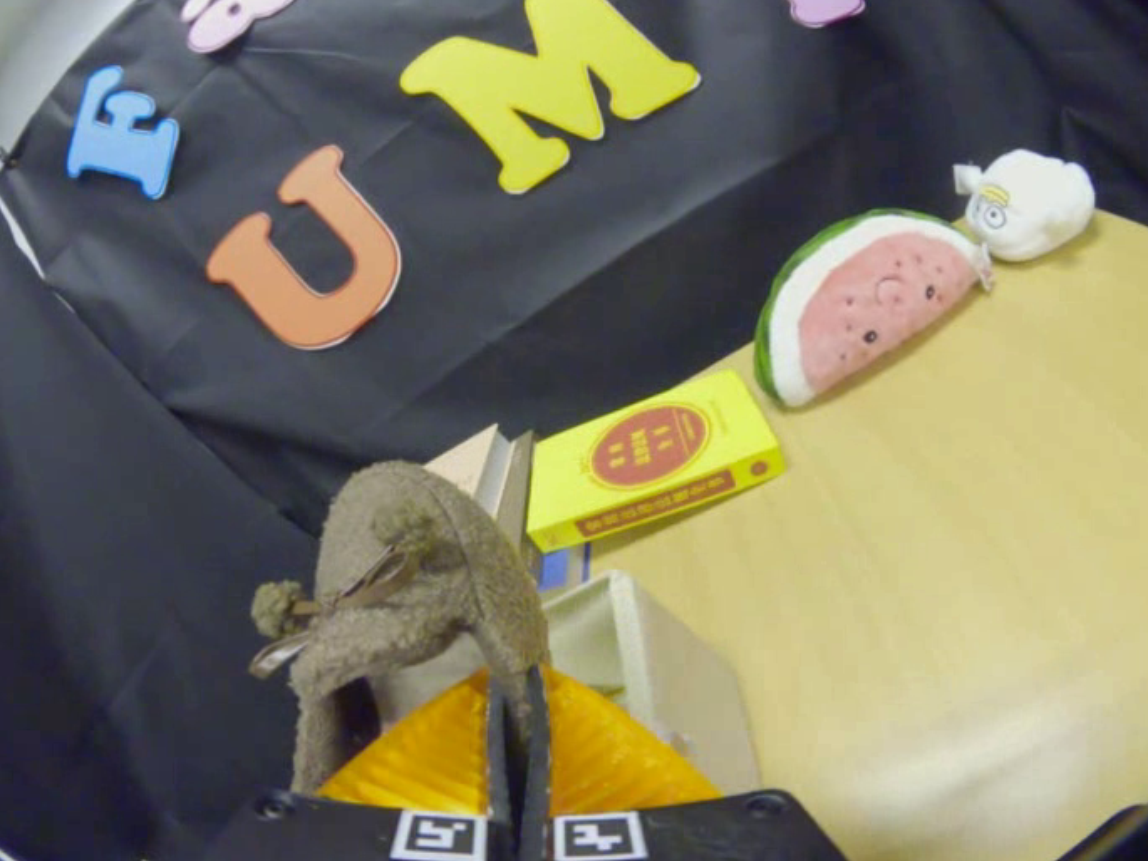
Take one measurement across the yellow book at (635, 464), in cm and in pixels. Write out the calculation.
Real size ≈ 27.3 cm
Edges: (528, 503), (765, 417)
Apparent size = √((765 − 528)² + (503 − 417)²) = 252 px
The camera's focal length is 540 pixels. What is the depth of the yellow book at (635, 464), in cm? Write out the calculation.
Depth = focal length × real size ÷ apparent size = 540 × 27.3 ÷ 252 = 58.5 cm
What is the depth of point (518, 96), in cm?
64.2
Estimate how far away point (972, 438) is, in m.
0.367
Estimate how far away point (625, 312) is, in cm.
81.0
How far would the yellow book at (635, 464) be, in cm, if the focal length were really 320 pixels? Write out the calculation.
Depth = focal length × real size ÷ apparent size = 320 × 27.3 ÷ 252 = 34.7 cm
